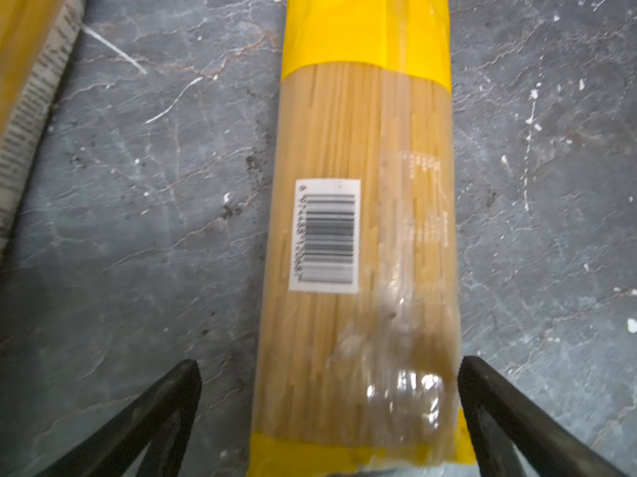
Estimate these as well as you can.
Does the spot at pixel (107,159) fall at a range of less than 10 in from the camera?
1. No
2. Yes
2

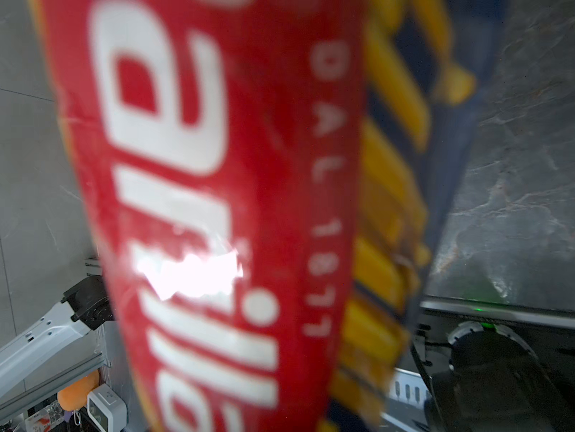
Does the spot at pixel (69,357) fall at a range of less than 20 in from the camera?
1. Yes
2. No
2

